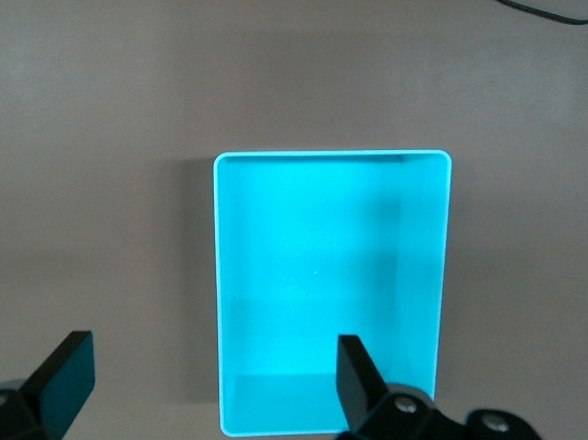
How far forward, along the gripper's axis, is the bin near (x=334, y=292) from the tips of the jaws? 14.4 inches
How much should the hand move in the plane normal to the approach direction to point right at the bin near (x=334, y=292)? right 5.1 inches / down 4.5 inches
